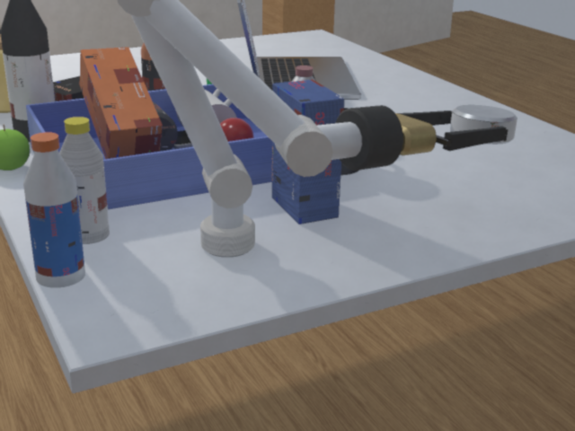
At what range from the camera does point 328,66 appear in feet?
6.032

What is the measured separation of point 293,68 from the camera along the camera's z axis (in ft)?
5.955

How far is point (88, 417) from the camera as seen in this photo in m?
2.093

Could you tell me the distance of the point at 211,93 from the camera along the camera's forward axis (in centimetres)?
142.6

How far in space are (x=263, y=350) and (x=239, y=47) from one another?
89.4cm

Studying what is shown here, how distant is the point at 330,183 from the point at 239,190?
166mm

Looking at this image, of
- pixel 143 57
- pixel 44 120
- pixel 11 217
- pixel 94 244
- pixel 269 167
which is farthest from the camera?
pixel 143 57

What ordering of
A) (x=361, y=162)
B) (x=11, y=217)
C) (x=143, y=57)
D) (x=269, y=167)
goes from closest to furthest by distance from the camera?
1. (x=361, y=162)
2. (x=11, y=217)
3. (x=269, y=167)
4. (x=143, y=57)

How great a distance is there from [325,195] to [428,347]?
4.629 feet

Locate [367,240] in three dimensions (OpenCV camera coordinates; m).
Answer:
(0.107, 0.033, 1.078)

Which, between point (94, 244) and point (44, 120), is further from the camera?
point (44, 120)

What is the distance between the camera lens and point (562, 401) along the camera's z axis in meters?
2.185

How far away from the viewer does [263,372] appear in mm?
2282

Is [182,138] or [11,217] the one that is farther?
[182,138]

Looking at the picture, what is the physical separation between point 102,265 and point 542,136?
860 millimetres

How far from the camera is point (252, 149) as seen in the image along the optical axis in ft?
3.985

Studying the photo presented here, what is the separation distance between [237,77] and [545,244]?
48.3 cm

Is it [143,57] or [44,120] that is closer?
[44,120]

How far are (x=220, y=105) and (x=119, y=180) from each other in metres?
0.279

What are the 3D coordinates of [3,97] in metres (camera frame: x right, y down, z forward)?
(-0.536, -0.223, 1.516)

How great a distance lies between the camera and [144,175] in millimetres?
1154

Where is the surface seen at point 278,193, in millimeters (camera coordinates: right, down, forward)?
(-12, -32, 1166)

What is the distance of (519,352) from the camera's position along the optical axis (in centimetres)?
239.2
